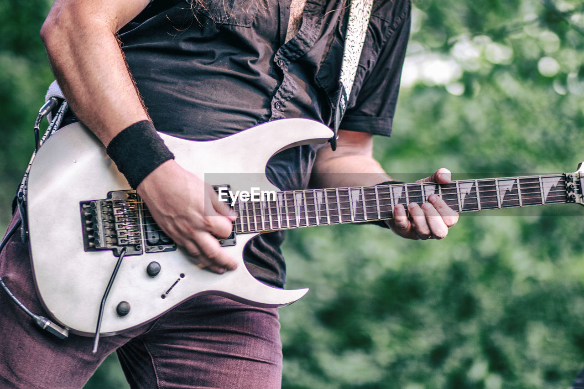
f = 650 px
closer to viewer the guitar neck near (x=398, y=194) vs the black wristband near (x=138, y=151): the black wristband
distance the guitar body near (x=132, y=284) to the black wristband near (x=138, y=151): 18 centimetres
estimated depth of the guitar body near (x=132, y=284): 87 centimetres
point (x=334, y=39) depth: 107 centimetres
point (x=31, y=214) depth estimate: 84 centimetres
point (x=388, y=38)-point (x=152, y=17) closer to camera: point (x=152, y=17)
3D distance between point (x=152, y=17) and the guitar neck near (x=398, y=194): 45 centimetres
